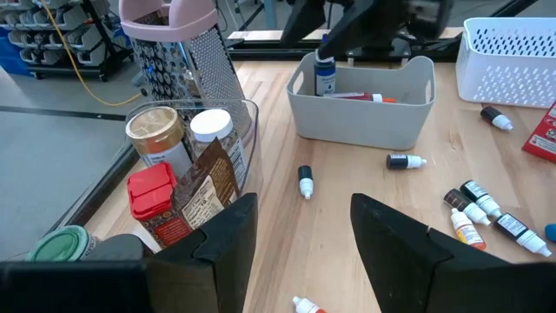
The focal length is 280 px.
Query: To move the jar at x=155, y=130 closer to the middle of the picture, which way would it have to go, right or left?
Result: Right.
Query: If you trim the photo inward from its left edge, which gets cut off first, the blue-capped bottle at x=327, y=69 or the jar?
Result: The jar.
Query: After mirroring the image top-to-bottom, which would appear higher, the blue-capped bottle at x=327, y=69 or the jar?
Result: The jar.
